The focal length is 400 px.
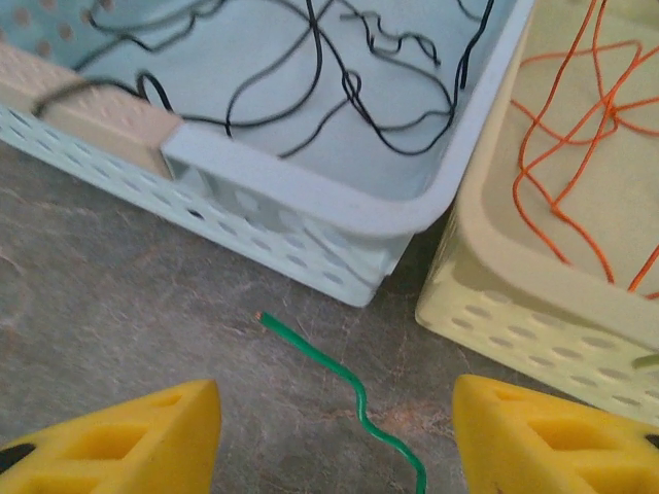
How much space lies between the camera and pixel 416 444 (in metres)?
0.143

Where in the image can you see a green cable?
(314, 355)

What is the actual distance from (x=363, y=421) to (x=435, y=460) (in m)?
0.028

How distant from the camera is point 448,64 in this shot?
23.3 centimetres

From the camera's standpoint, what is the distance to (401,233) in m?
0.085

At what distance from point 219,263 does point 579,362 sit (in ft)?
0.447

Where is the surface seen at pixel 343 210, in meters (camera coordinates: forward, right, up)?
(0.086, 0.002, 0.007)

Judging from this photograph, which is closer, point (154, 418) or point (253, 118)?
point (154, 418)

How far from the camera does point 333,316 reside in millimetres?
163

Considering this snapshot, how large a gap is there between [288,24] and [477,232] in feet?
0.700

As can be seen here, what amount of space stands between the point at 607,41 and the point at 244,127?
0.781ft

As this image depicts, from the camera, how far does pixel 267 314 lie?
0.160 m

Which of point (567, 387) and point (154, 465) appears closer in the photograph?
point (154, 465)

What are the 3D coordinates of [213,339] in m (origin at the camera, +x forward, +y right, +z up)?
(0.156, -0.047, -0.037)

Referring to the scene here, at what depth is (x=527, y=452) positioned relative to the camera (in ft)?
0.199

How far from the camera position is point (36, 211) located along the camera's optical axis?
0.177 metres

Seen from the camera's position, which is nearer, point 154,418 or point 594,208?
point 154,418

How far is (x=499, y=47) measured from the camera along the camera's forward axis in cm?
11.7
